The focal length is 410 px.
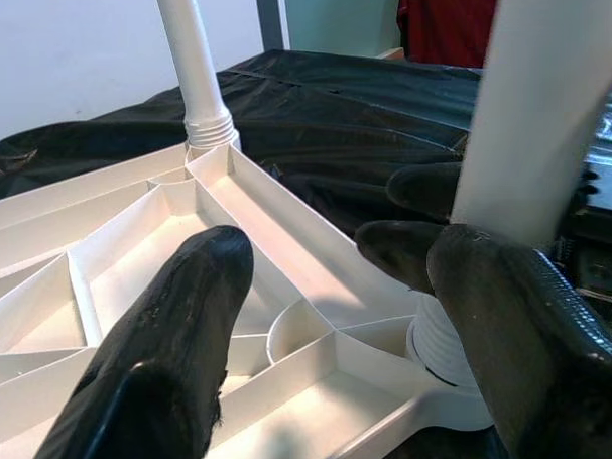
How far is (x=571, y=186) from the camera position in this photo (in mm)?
108

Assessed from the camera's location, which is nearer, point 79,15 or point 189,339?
point 189,339

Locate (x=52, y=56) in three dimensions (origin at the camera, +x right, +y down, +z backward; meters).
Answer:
(-0.327, -0.223, -0.520)

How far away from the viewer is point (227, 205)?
0.302m

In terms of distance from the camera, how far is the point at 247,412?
167 millimetres

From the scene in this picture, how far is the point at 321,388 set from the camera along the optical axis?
18.1 cm

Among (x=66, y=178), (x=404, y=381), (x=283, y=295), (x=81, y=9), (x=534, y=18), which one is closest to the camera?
(x=534, y=18)

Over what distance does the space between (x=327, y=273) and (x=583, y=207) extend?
14.7cm

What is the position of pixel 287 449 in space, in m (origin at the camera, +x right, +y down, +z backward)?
(-0.007, 0.086, -0.160)

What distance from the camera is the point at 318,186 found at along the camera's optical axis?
0.329 m

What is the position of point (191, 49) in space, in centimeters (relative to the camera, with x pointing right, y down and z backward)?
(-9.4, -14.7, -33.0)

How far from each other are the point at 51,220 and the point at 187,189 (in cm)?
10.1

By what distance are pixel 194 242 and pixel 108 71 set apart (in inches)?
23.57

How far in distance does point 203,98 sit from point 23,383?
0.822 ft

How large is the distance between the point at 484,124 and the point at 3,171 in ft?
1.481

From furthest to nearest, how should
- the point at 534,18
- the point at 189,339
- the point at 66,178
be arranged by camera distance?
the point at 66,178 > the point at 534,18 > the point at 189,339

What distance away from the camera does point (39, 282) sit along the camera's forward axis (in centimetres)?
24.1

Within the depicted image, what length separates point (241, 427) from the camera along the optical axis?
167 millimetres

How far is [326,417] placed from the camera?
0.558 ft

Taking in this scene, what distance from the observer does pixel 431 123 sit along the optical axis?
41.5 centimetres

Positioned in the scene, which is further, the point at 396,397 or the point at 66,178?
the point at 66,178

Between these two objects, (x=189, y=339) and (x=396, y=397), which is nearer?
(x=189, y=339)

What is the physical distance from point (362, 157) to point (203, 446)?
0.318 meters
